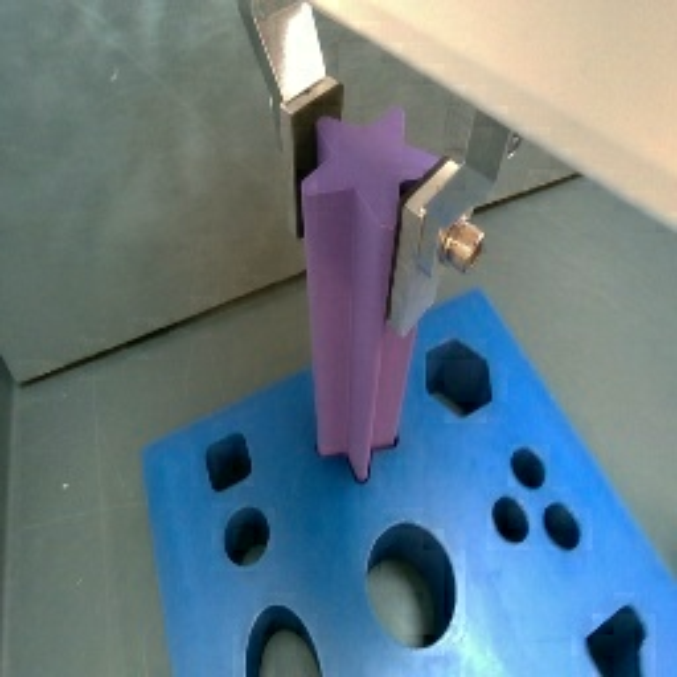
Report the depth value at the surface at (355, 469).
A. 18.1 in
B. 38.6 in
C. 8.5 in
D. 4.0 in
C
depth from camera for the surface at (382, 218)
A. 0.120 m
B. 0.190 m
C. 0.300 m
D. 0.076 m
A
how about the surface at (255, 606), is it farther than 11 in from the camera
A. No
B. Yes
A
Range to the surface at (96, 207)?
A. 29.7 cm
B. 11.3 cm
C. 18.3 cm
A
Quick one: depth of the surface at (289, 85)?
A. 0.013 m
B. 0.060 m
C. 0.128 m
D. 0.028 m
C
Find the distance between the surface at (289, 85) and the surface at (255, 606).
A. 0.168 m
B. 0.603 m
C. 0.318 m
A
